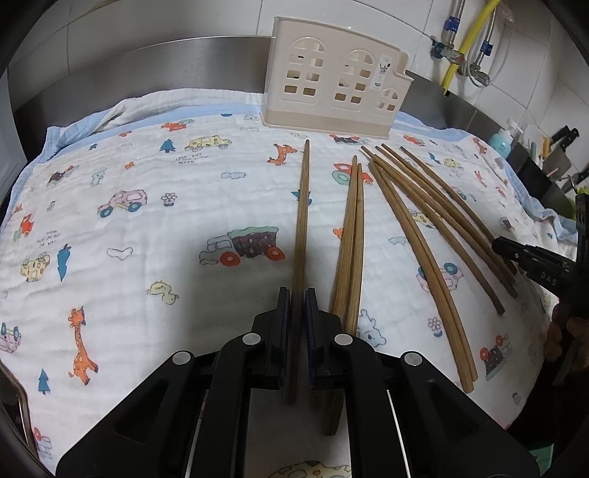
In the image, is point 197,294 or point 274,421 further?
point 197,294

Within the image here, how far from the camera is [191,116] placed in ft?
0.82

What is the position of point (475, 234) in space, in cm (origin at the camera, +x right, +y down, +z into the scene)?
(19.7, -0.4, 19.5)

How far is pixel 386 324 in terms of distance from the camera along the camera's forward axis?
12.7 cm

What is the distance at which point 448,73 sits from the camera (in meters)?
0.35

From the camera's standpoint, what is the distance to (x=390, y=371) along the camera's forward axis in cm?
6.5

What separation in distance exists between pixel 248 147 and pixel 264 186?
6.7cm

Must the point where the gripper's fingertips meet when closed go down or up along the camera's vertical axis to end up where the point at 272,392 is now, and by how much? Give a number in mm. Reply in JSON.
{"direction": "down", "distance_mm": 42}

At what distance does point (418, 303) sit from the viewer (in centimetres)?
14.0

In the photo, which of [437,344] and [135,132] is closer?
[437,344]

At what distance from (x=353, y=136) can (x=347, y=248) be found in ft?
0.64

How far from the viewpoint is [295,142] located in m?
0.24

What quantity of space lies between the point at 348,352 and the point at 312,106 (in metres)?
0.26

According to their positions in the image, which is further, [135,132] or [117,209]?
[135,132]

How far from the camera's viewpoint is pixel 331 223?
17.1cm

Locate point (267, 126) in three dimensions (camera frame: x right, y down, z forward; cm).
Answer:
(-3.7, -13.9, 25.6)

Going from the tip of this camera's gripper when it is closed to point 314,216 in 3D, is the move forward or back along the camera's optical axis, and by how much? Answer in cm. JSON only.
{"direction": "forward", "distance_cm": 4.2}

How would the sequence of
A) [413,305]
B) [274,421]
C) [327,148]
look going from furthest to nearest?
1. [327,148]
2. [413,305]
3. [274,421]

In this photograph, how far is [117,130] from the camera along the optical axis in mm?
216

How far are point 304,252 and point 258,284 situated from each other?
0.04 metres

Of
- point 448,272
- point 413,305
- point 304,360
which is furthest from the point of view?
point 448,272

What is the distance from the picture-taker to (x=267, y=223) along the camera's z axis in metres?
0.16

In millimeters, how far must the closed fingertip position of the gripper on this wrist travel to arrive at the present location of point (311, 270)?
20

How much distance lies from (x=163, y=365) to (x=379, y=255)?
0.493ft

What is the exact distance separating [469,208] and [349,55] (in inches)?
9.27

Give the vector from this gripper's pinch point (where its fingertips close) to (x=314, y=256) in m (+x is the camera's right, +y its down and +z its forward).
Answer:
(0.012, -0.022, 0.019)

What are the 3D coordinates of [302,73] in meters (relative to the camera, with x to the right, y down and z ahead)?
(0.006, -0.184, 0.205)
